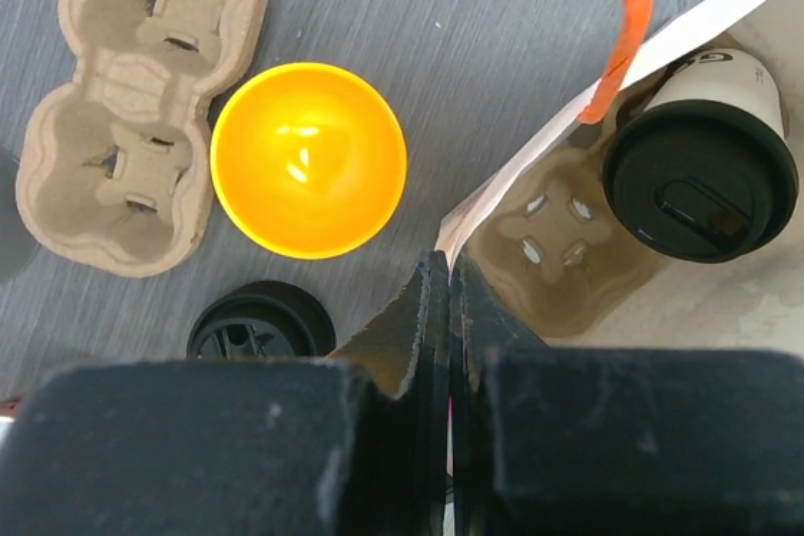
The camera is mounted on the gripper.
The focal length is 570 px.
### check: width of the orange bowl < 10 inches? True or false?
True

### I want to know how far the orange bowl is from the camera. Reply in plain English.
13.8 inches.

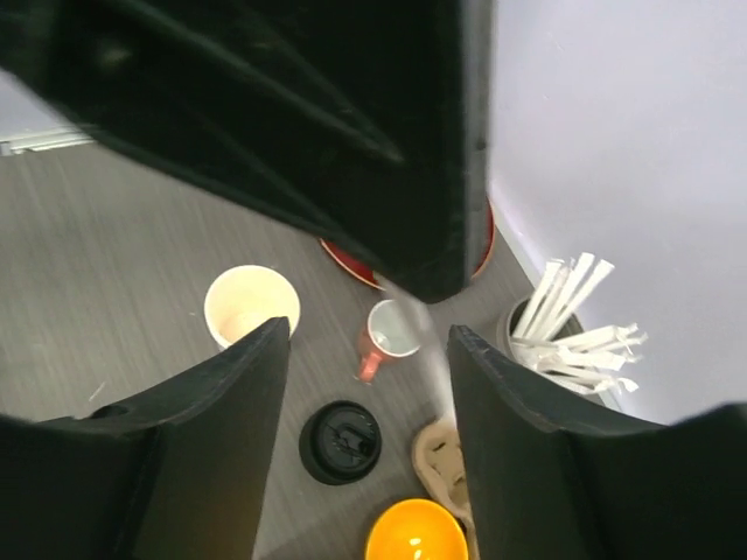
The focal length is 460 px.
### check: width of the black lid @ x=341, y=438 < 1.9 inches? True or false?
False

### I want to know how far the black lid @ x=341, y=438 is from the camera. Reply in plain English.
19.7 inches.

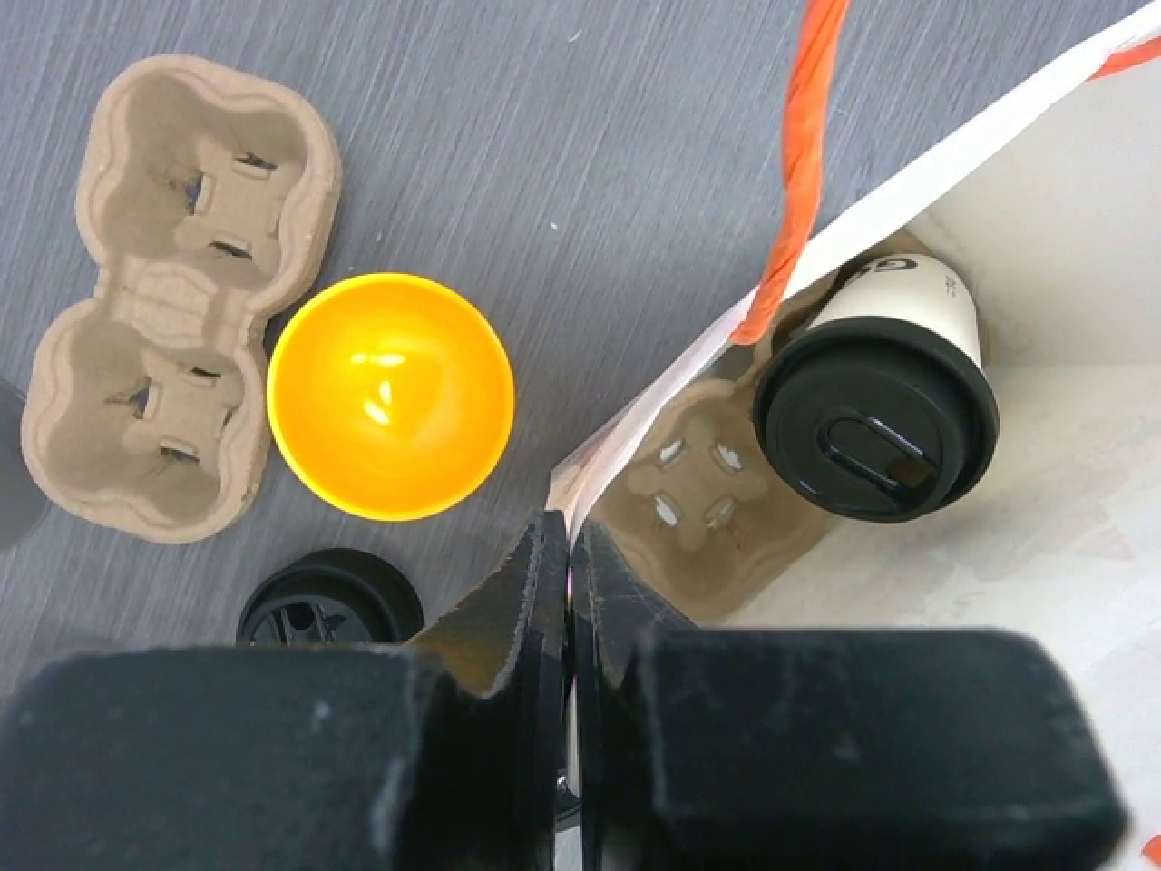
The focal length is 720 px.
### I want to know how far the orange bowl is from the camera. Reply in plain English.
13.9 inches.

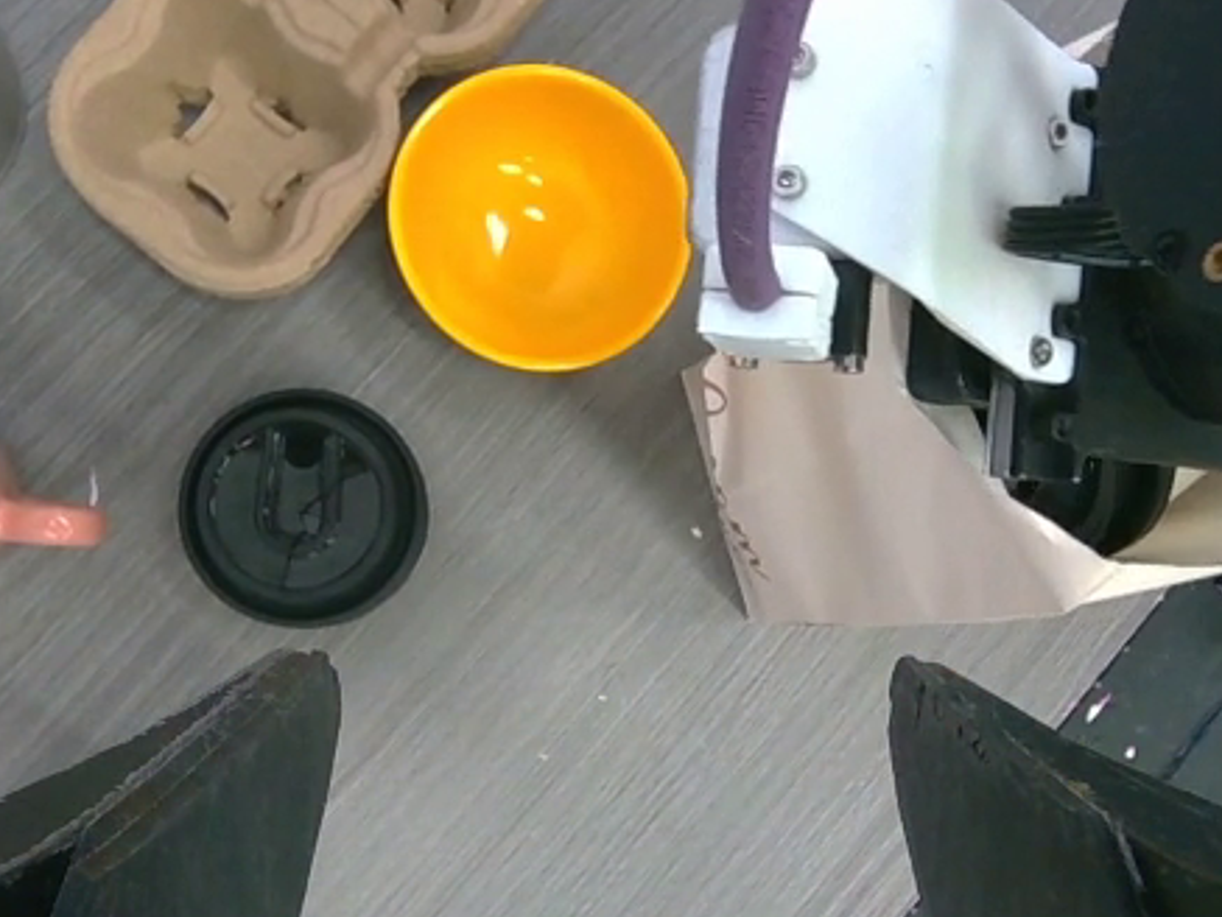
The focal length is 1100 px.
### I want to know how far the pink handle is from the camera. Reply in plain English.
13.8 inches.

